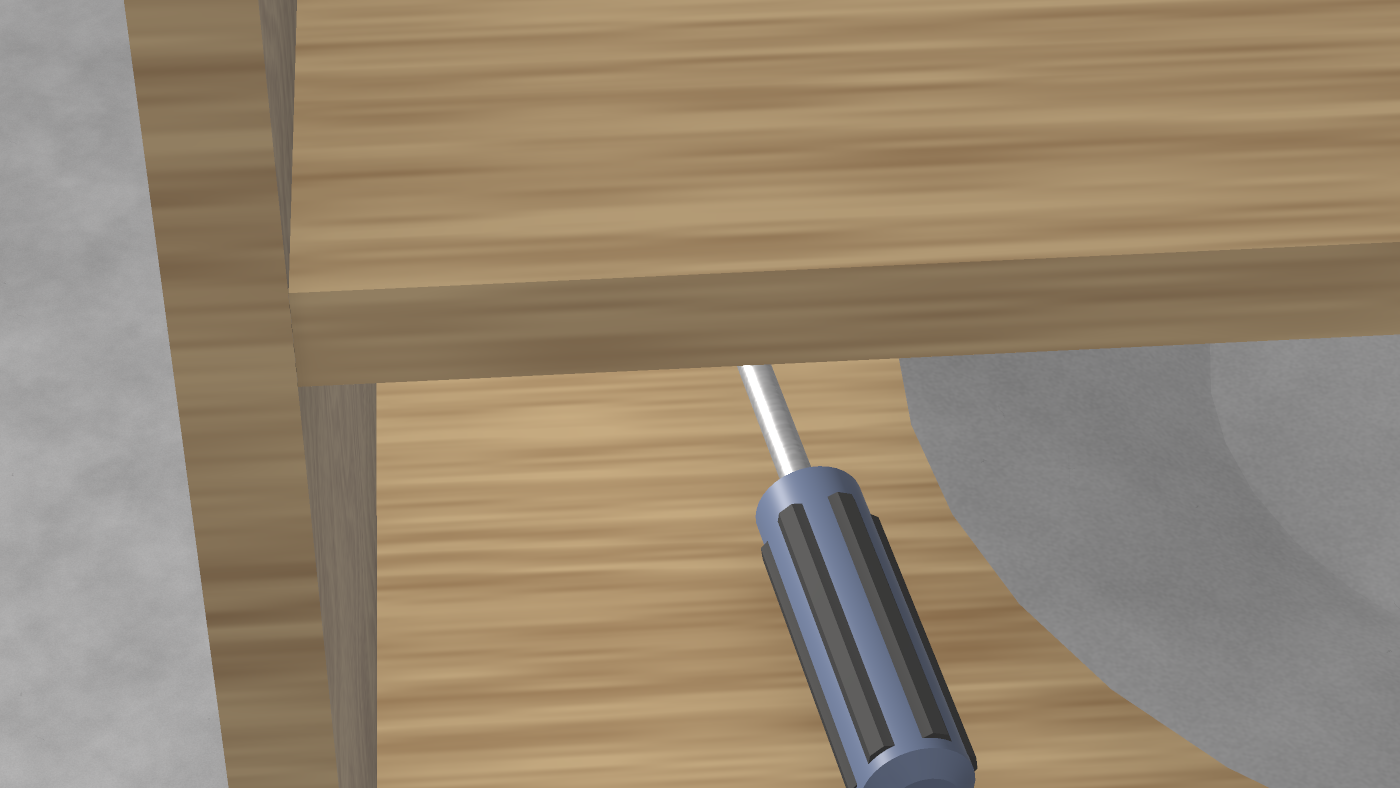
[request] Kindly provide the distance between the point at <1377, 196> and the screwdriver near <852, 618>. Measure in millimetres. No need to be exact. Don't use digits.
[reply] one hundred fifty-four millimetres
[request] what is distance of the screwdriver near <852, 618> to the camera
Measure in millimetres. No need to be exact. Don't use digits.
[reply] four hundred ninety-nine millimetres
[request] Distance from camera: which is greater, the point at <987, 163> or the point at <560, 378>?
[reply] the point at <560, 378>
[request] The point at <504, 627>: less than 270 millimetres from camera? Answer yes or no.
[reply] no
